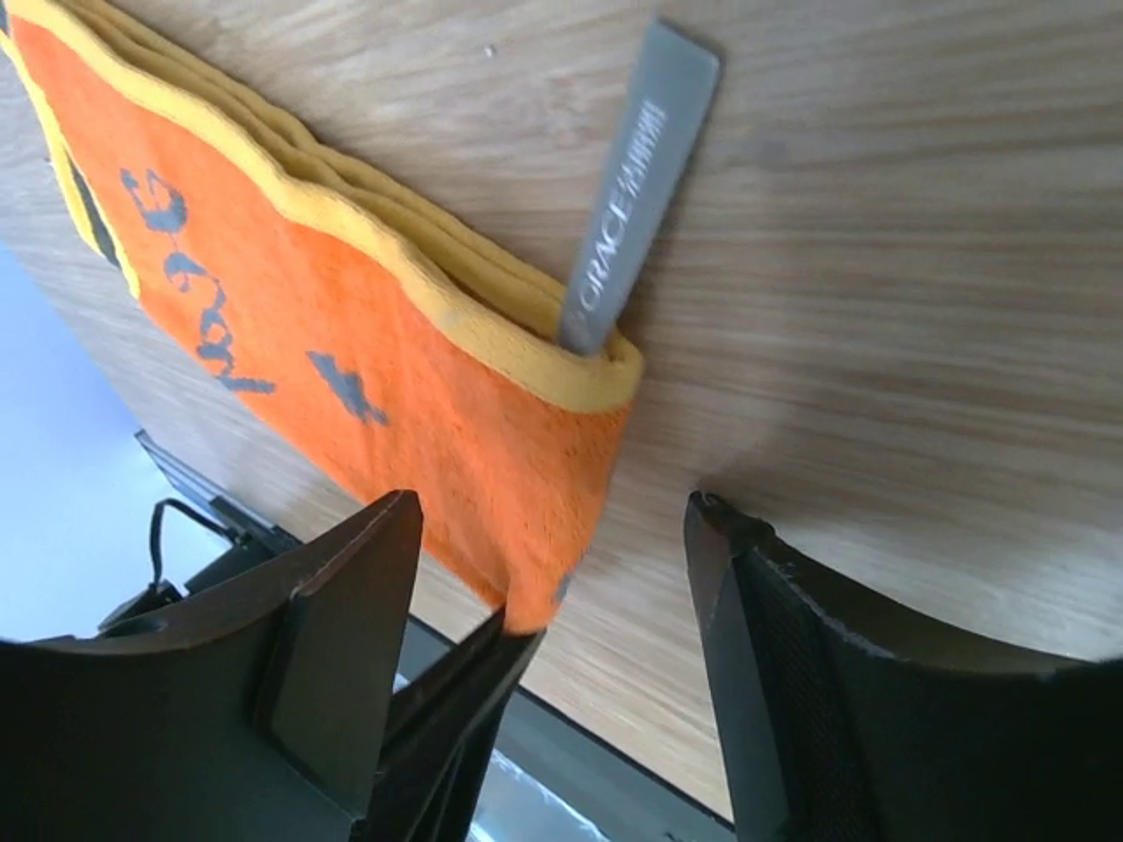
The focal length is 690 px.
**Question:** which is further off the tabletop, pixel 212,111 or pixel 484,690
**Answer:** Pixel 484,690.

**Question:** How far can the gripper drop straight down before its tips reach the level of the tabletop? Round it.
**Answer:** ~2 cm.

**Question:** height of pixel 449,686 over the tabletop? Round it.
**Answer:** ~5 cm.

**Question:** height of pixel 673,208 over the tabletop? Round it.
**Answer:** ~0 cm.

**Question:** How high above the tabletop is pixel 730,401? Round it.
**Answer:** ~0 cm.

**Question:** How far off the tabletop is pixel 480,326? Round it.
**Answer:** ~2 cm.

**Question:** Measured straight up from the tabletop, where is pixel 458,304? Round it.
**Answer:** ~2 cm.

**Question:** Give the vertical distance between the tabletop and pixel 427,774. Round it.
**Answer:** ~7 cm.

